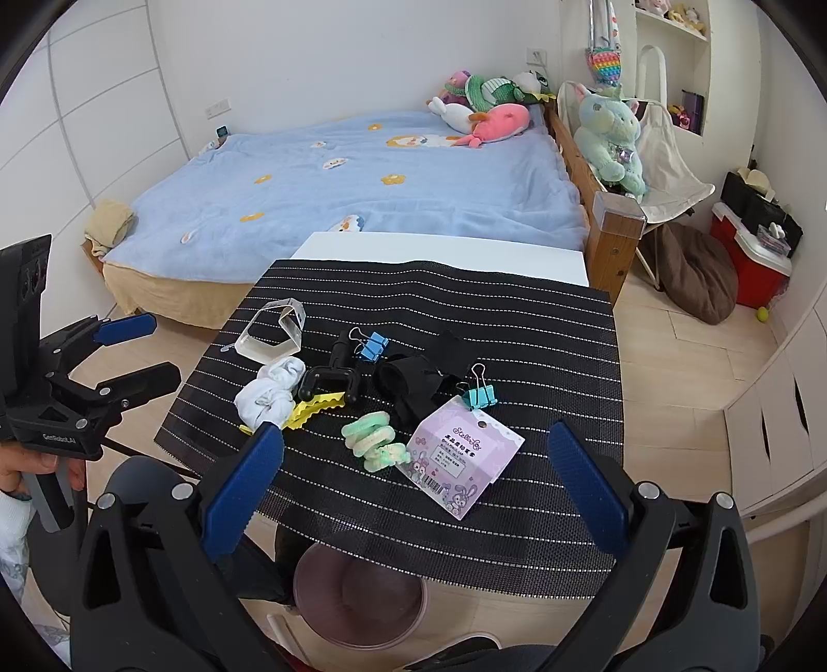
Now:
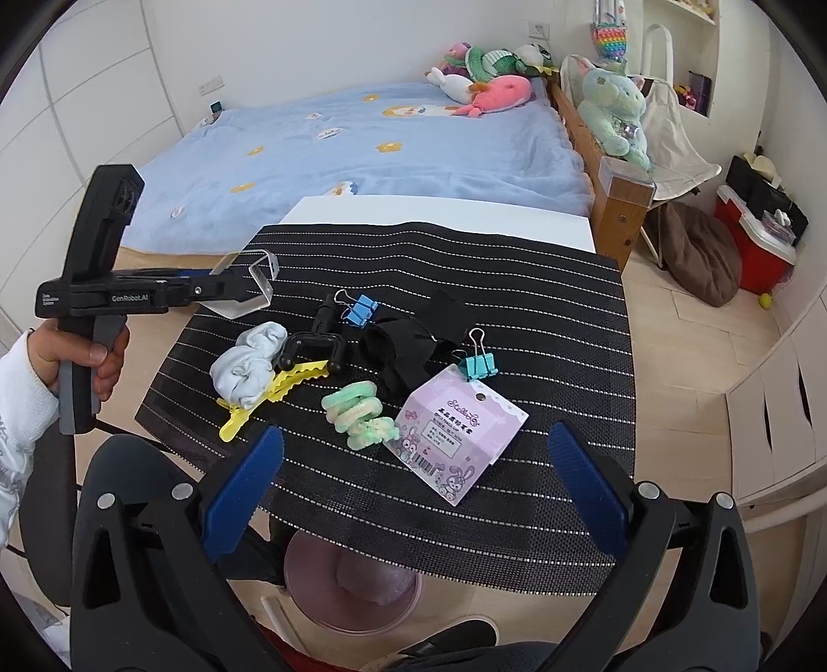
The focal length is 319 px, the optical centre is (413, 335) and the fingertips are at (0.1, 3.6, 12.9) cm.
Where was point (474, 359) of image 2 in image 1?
[476, 390]
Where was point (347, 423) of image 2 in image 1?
[364, 448]
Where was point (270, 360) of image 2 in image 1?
[290, 391]
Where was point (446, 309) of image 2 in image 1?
[451, 347]
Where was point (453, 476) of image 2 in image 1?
[458, 494]
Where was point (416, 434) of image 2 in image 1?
[425, 458]
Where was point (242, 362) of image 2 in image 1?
[265, 393]
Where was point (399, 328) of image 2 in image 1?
[410, 365]
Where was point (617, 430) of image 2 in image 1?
[607, 450]
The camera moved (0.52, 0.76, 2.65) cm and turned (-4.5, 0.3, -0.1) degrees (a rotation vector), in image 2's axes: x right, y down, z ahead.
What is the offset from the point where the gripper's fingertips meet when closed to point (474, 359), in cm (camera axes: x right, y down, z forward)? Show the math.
Match in image 1: (476, 390)
Lens distortion: small
With the camera's turn undone = (476, 390) rotated by (4.5, -0.3, 0.1) degrees = (474, 365)
Shift in y = 365 - 359 = 6 px, too small to triangulate
Estimated depth ≈ 20.8 cm
Right of the camera = (x - centre x) * depth / focal length = (474 - 413) * 20.8 / 319 = 4.0 cm
Down from the camera = (y - centre y) * depth / focal length = (359 - 335) * 20.8 / 319 = 1.6 cm
From the fingertips = (right, down, depth) - fingertips = (4.0, 1.6, 20.8) - (0.1, 3.6, 12.9) = (3.9, -2.0, 7.9) cm
Is that point where the fingertips would close? no
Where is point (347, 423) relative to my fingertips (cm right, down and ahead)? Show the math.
Match in image 1: (364, 448)
Lens distortion: small
With the camera's turn undone = (364, 448) rotated by (4.5, -0.3, 0.1) degrees = (363, 421)
Shift in x = 363 - 347 = 16 px
Pixels from centre = 363 - 413 = -50 px
Depth = (focal length * move right - pixels from centre * move ahead) / shift = (319 * 0.52 - (-50) * 2.65) / 16 = (165.88 - (-132.5)) / 16 = 298.38 / 16 = 18.6 cm
Right of the camera ≈ -4.0 cm
Down from the camera ≈ 5.3 cm
From the fingertips = (right, down, depth) - fingertips = (-4.0, 5.3, 18.6) - (0.1, 3.6, 12.9) = (-4.1, 1.7, 5.7) cm
Is that point where the fingertips would close? no
